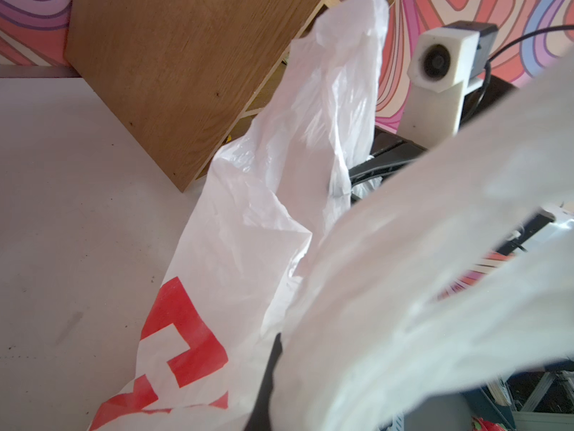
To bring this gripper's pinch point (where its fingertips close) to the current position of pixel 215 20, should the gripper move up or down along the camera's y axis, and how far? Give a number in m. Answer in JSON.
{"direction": "up", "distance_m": 0.254}

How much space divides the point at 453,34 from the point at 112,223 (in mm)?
385

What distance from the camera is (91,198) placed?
30.6 cm

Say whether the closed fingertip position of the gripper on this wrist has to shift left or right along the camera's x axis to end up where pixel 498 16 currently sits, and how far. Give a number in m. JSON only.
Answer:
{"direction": "right", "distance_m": 0.413}

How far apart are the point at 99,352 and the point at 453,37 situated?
389mm

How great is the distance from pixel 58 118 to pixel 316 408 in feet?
1.459

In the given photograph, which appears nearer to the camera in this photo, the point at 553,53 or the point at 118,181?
the point at 118,181

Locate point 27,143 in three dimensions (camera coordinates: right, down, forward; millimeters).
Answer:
(-311, -81, 287)

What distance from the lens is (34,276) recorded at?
0.239 m

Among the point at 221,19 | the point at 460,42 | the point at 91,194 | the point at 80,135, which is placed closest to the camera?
the point at 460,42

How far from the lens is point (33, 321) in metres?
0.224

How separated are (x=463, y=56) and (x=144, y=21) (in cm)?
35.2

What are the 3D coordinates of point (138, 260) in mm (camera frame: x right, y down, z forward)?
(-190, 54, 309)

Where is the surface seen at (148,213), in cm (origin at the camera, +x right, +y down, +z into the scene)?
(-19.9, -0.2, 34.8)

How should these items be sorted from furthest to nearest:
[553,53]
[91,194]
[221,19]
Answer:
[553,53]
[91,194]
[221,19]

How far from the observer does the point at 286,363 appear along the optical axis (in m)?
0.076

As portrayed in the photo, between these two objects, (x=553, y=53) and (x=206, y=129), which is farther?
(x=553, y=53)

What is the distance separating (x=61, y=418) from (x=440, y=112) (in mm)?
392

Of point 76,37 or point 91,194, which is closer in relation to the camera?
point 91,194

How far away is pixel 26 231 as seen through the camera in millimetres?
250

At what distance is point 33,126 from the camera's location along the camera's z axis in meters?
0.300

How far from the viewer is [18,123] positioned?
0.952ft

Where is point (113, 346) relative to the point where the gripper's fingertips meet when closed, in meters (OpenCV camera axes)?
(-0.181, 0.078, 0.159)

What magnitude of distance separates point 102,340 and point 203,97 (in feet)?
0.933

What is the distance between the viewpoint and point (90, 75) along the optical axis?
369 millimetres

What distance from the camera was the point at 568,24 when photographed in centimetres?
43.3

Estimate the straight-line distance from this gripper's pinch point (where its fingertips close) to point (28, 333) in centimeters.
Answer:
26.9
